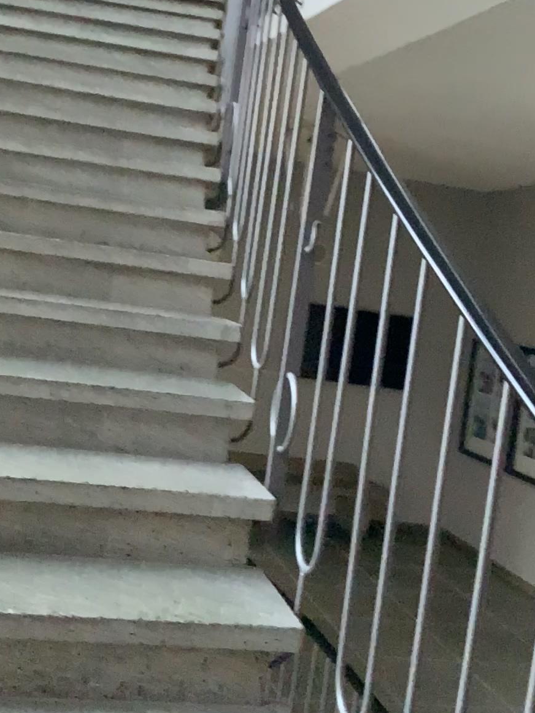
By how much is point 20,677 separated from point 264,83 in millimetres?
2069

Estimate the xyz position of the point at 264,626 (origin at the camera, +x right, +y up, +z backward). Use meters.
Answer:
(-0.01, -0.49, -1.84)

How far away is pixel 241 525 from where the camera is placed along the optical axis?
6.96 feet

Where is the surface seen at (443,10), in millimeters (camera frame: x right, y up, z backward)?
(739, 1449, -4062)

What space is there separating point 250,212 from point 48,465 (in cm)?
112

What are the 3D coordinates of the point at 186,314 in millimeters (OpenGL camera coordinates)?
(-232, 122, -2797)

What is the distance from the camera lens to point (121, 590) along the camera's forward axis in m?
1.90

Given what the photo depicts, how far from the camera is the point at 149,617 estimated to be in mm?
1790

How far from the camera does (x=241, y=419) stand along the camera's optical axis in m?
2.42

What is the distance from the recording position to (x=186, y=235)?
3.13 metres

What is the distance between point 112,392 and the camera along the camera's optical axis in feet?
7.92

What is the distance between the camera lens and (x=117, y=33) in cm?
464

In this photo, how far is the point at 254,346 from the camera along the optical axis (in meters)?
2.61

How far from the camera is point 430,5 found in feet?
13.4
